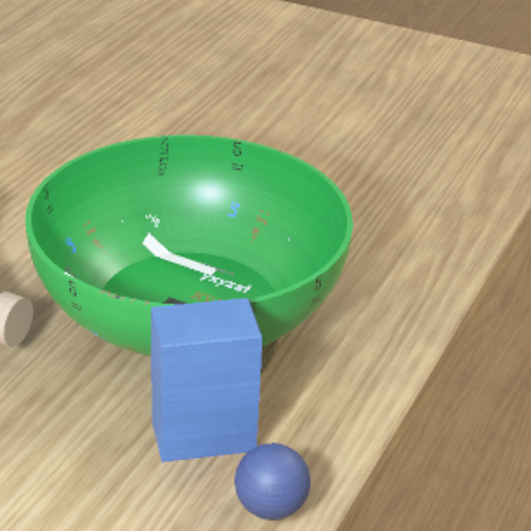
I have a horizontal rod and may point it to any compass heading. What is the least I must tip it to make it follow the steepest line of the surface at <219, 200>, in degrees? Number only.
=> 55
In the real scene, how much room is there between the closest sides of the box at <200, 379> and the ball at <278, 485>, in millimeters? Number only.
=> 25
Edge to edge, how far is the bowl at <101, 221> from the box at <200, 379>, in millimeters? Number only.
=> 4
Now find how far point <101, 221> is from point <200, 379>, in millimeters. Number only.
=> 209
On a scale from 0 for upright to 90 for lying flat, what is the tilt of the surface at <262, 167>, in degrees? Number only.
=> 8
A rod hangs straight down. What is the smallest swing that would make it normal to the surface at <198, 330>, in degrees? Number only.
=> 0
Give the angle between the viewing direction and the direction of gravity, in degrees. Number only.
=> 56
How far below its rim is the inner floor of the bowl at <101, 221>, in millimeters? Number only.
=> 67
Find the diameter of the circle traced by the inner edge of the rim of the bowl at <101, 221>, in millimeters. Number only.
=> 191
